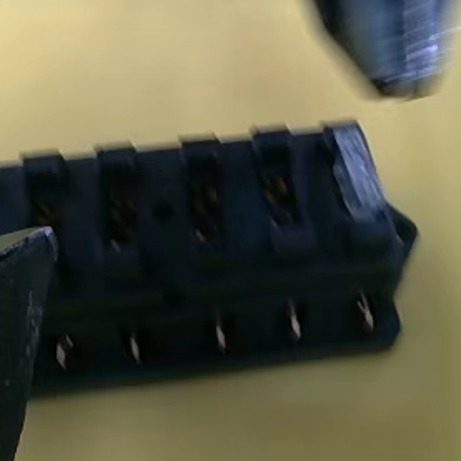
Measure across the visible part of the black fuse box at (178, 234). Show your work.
Real size ≈ 4.5 cm
Edges: (169, 149), (193, 374)
Size in the image = √((193 − 169)² + (374 − 149)²) = 226 px
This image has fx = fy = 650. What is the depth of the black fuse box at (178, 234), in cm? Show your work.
Depth = focal length × real size ÷ size in the image = 650 × 4.5 ÷ 226 = 12.9 cm
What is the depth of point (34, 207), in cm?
12.6
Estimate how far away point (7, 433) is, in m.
0.08
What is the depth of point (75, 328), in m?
0.12
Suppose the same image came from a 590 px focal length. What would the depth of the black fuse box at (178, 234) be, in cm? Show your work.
Depth = focal length × real size ÷ size in the image = 590 × 4.5 ÷ 226 = 11.7 cm
